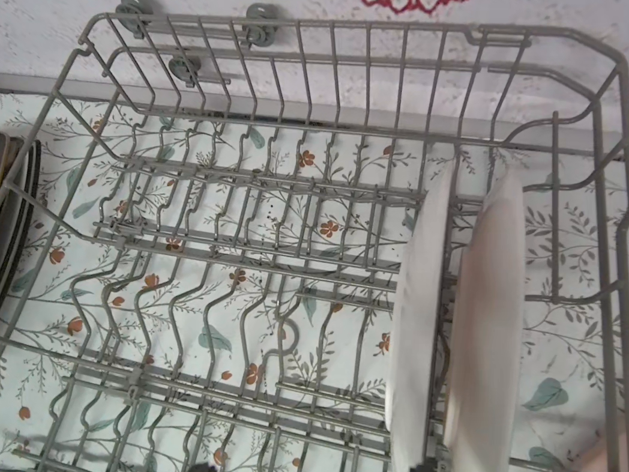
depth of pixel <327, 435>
I'd say 0.291 m.
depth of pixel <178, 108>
I'd say 0.439 m.
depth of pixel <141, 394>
I'd say 0.313 m.
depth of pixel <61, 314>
I'd say 0.360 m.
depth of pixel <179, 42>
I'd say 0.383 m.
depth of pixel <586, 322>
I'd say 0.302 m.
